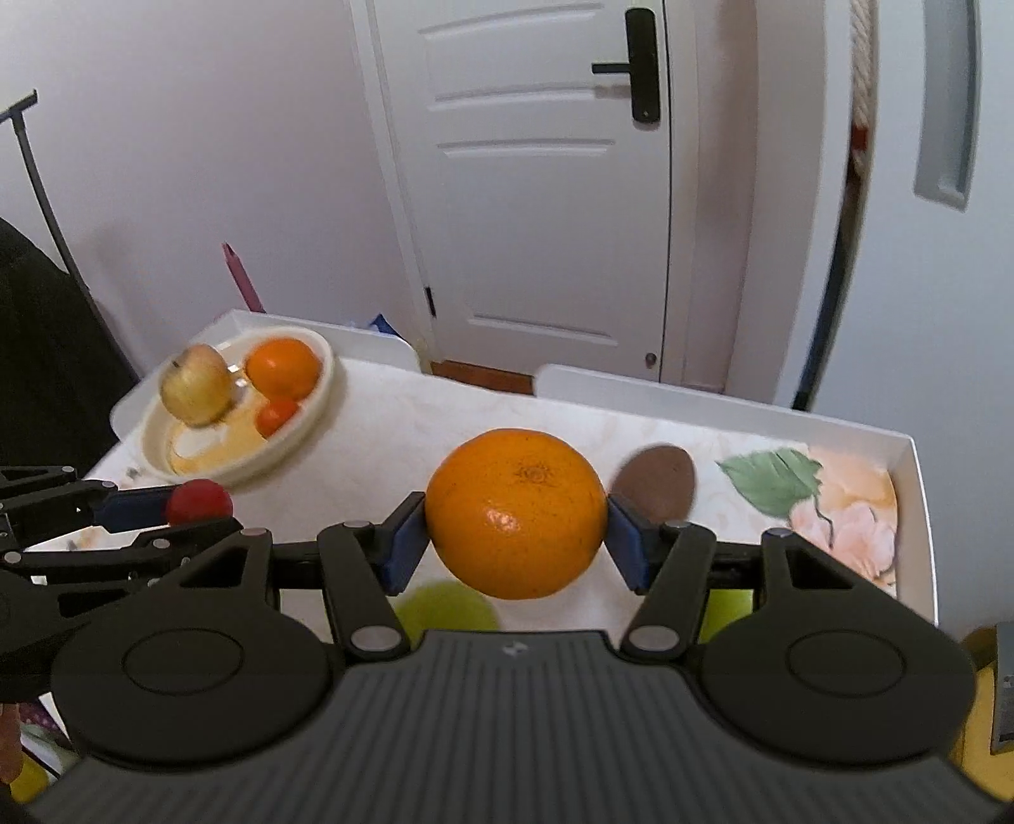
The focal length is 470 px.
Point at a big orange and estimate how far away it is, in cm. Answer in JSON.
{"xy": [515, 504], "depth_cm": 11.6}
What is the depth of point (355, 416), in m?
0.36
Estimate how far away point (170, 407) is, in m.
0.33
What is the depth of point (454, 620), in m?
0.18
